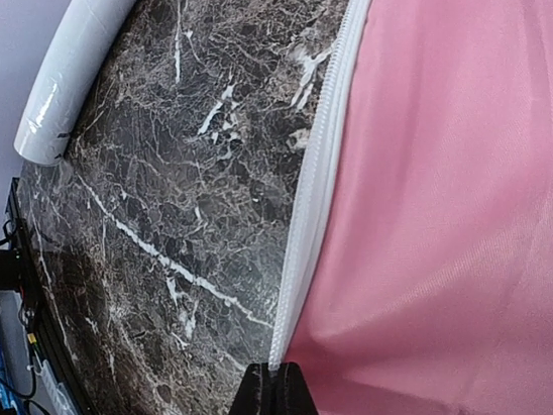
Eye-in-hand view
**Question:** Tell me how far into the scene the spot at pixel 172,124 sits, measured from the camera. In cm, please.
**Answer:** 24

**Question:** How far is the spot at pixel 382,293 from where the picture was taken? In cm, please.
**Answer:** 14

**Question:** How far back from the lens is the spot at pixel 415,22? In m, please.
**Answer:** 0.14

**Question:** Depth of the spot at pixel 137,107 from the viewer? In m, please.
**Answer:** 0.27

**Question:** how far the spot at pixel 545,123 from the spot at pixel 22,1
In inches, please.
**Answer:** 26

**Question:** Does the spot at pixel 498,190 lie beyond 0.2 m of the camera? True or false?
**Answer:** False.

